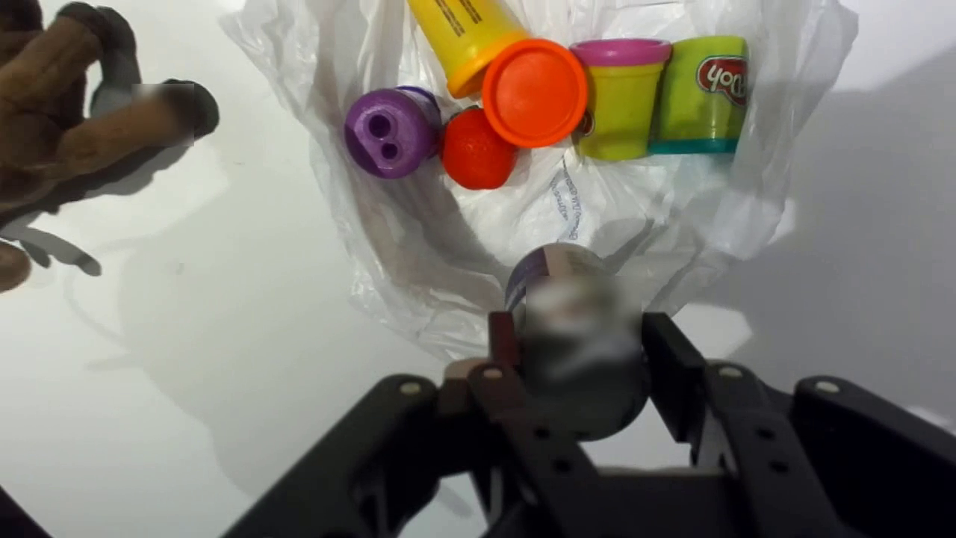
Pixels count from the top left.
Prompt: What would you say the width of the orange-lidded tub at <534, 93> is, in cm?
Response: 5.1cm

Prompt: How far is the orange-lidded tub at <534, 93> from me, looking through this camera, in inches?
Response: 10.6in

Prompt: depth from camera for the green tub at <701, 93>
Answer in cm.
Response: 26.7cm

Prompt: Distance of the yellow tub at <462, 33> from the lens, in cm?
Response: 26.9cm

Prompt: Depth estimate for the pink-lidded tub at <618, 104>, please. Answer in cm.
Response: 27.2cm

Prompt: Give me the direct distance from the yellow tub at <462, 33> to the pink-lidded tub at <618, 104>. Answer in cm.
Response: 8.4cm

